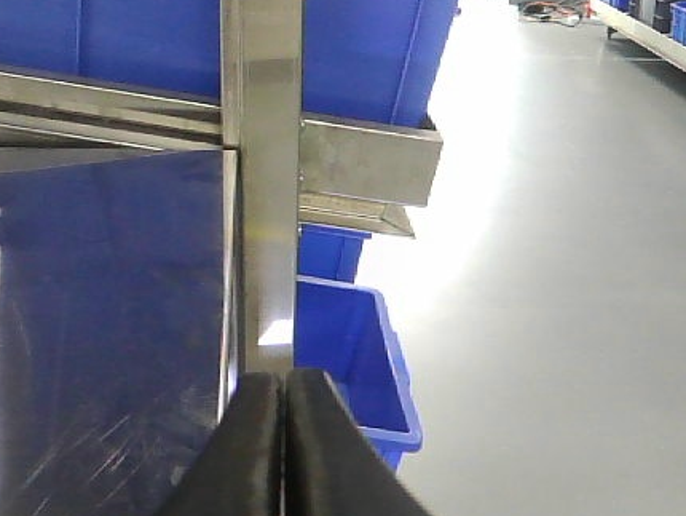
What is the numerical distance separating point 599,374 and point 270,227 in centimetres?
125.3

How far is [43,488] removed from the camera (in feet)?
0.998

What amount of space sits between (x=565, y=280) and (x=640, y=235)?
1.322ft

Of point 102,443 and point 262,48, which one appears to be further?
point 262,48

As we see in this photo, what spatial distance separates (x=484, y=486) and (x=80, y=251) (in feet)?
3.626

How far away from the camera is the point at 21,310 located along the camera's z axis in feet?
1.355

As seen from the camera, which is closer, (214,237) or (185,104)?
(214,237)

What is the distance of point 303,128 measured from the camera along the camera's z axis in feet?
2.258

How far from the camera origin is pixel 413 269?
209.3cm

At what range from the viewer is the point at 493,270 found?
2122mm

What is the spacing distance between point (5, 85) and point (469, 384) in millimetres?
1238

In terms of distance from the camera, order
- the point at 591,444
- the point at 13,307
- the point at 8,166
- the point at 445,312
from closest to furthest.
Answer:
the point at 13,307
the point at 8,166
the point at 591,444
the point at 445,312

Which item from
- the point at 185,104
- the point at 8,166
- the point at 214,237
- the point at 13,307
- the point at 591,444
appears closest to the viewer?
the point at 13,307

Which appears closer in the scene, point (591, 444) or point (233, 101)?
point (233, 101)

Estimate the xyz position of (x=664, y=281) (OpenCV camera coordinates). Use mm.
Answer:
(819, 60, 2114)

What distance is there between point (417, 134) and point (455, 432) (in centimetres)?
95.6

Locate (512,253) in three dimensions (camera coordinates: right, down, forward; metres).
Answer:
(0.462, -0.014, 2.211)

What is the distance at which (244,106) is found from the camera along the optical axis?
620 millimetres

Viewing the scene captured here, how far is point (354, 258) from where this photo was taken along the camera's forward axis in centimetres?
131.1

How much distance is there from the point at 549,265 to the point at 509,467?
81.8 centimetres

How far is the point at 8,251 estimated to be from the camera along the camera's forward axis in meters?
0.467

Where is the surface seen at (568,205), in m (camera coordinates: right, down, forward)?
(0.698, -0.166, 2.523)

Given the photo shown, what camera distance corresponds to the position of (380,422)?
109.5 cm
